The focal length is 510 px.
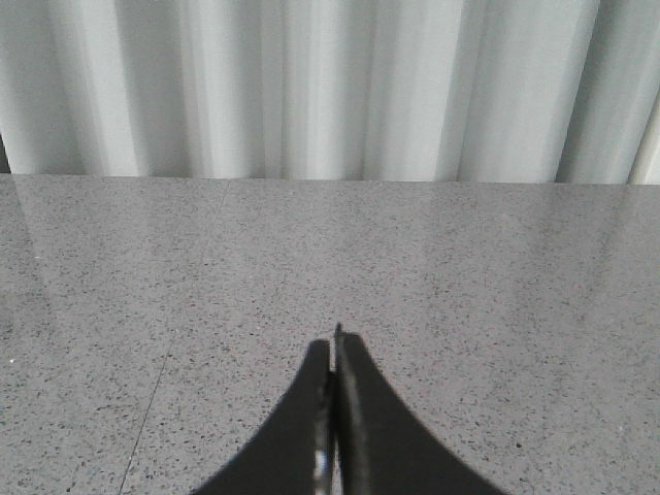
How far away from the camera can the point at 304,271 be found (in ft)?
1.600

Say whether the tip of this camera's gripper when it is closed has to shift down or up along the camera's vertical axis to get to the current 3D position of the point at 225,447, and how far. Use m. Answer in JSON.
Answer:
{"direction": "down", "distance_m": 0.098}

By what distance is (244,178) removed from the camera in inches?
26.55

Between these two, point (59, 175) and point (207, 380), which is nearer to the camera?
point (207, 380)

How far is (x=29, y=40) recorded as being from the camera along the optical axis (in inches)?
23.30

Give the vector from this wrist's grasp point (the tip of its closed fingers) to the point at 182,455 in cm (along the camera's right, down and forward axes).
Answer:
(-9.0, 10.1, 19.3)

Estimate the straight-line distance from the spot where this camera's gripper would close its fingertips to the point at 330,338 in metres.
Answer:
0.293

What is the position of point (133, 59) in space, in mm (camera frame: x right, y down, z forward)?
(-221, -201, 585)

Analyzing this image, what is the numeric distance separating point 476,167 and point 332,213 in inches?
9.72

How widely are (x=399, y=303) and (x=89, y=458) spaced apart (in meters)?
0.262

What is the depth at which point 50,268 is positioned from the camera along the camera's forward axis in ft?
1.565

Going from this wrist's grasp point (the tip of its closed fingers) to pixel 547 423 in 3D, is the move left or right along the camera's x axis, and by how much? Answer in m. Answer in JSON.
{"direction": "right", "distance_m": 0.144}

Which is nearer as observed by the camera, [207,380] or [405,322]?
[207,380]

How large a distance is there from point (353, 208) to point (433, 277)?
0.159 metres

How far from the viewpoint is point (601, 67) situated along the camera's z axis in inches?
25.94

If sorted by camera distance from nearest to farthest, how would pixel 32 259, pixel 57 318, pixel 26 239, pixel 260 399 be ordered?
pixel 260 399 → pixel 57 318 → pixel 32 259 → pixel 26 239

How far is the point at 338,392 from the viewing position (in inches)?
3.56

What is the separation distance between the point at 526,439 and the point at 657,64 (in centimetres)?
54.4

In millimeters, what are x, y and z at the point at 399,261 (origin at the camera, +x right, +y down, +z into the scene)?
(74, 26, 512)

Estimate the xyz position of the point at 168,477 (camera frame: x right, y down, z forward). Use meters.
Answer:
(-0.091, 0.140, 0.296)

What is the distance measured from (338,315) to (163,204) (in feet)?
0.935

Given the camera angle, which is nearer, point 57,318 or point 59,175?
point 57,318

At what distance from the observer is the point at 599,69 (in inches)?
26.02

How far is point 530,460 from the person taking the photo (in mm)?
315

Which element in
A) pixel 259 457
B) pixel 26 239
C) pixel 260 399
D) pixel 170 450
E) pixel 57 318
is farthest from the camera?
pixel 26 239

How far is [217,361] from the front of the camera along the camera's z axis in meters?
0.378

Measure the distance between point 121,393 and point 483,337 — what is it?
0.905ft
